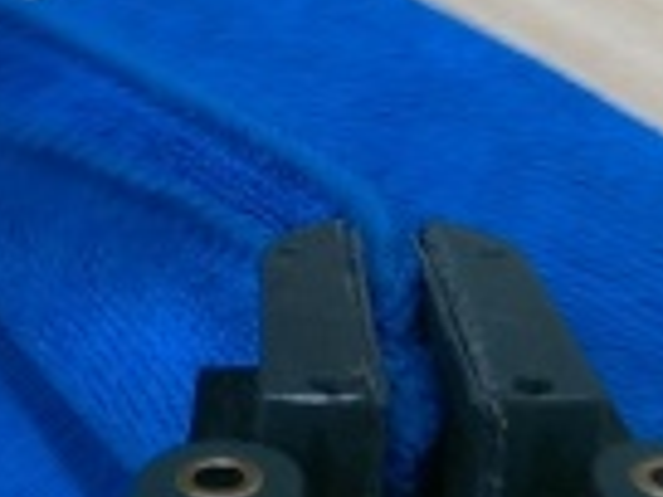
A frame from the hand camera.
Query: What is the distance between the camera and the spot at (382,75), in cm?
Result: 19.0 centimetres from the camera.
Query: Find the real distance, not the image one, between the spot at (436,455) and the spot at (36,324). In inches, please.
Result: Approximately 2.4 inches.
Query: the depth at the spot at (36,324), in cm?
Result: Maybe 12.9 centimetres.
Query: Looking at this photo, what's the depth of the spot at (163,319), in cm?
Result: Approximately 12.0 centimetres.
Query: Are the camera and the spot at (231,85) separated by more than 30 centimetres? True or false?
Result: False
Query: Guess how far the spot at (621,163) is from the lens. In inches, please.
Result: I'd estimate 6.8 inches.
